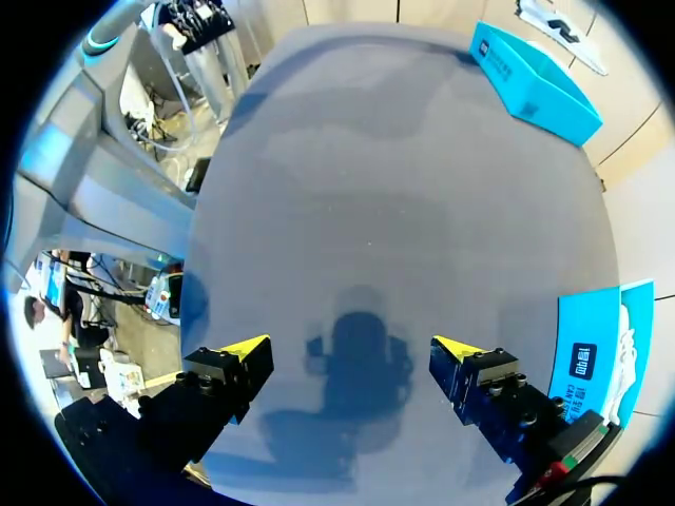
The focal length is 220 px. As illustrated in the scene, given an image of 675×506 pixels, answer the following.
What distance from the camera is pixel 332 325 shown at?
0.273 metres

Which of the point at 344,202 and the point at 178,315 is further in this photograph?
the point at 178,315

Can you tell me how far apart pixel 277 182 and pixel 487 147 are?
1.238 feet

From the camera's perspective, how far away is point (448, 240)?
0.286 metres

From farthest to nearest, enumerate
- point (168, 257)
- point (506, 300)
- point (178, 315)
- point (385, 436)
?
point (178, 315) > point (168, 257) > point (506, 300) > point (385, 436)

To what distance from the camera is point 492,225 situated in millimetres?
286

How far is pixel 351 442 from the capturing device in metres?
0.236

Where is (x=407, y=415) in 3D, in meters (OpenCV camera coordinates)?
(0.076, 0.213, 0.241)

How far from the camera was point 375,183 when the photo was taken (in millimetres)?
309

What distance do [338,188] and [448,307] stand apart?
227 mm

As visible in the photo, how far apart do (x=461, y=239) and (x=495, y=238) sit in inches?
2.38

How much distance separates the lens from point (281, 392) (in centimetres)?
25.7

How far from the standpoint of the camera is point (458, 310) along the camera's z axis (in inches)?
10.48

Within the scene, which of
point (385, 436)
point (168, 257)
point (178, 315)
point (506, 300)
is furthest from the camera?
point (178, 315)

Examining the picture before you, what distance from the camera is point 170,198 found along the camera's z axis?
487 millimetres

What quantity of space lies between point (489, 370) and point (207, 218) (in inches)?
16.08

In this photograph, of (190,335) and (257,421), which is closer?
(257,421)

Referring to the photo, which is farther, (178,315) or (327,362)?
(178,315)

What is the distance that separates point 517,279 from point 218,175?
0.533 meters

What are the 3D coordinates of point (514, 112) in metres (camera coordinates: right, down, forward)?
(0.377, -0.342, 0.324)

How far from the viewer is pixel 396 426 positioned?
0.238 meters

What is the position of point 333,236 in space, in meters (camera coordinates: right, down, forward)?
(-0.024, -0.031, 0.297)

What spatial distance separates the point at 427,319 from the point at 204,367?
0.844 ft
